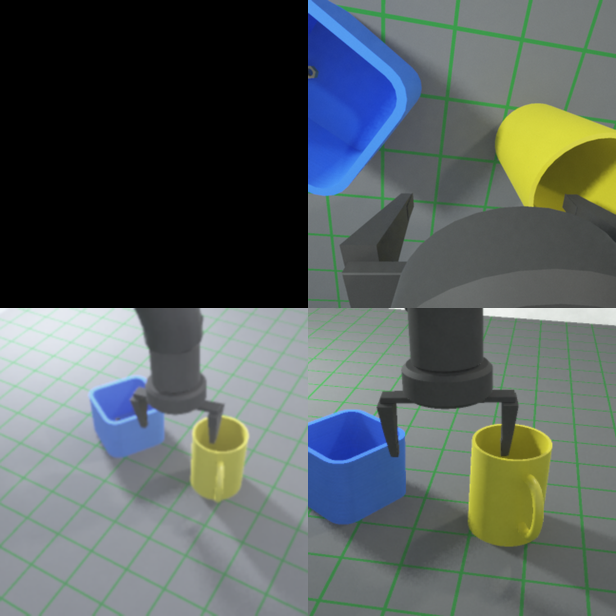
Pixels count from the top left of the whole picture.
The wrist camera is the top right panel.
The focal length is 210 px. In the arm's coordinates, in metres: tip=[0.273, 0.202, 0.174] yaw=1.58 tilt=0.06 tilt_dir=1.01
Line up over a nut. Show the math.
Nut: pixel (314, 72)
Spot straight below the gripper: (474, 151)
Error right in the picture ≈ -0.140 m
Error up in the picture ≈ 0.077 m
Picture right, in the arm's axes = (cos(yaw), sin(yaw)) = (cos(1.58), sin(1.58)) = (-0.009, 1.000)
Picture up, in the arm's axes = (-sin(yaw), cos(yaw)) = (-1.000, -0.009)
Move = error right * picture right + error up * picture up = -0.140 * (-0.009, 1.000) + 0.077 * (-1.000, -0.009) = (-0.076, -0.141) m
Target = tip + move = (0.273, 0.202) + (-0.076, -0.141) = (0.197, 0.061) m
Length of the move = sqrt((-0.076)^2 + (-0.141)^2) = 0.160 m
Lined up to begin with (within 0.02 m)? 0.160 >= 0.02, so no
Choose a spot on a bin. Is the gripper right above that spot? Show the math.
Bin: pixel (350, 96)
Spot straight below the gripper: (474, 151)
Error right in the picture ≈ -0.116 m
Error up in the picture ≈ 0.056 m
Picture right, in the arm's axes = (cos(yaw), sin(yaw)) = (cos(1.58), sin(1.58)) = (-0.009, 1.000)
Picture up, in the arm's axes = (-sin(yaw), cos(yaw)) = (-1.000, -0.009)
Move = error right * picture right + error up * picture up = -0.116 * (-0.009, 1.000) + 0.056 * (-1.000, -0.009) = (-0.055, -0.117) m
Target = tip + move = (0.273, 0.202) + (-0.055, -0.117) = (0.218, 0.085) m
Length of the move = sqrt((-0.055)^2 + (-0.117)^2) = 0.129 m
Lined up (within 0.02 m)? 0.129 >= 0.02, so no
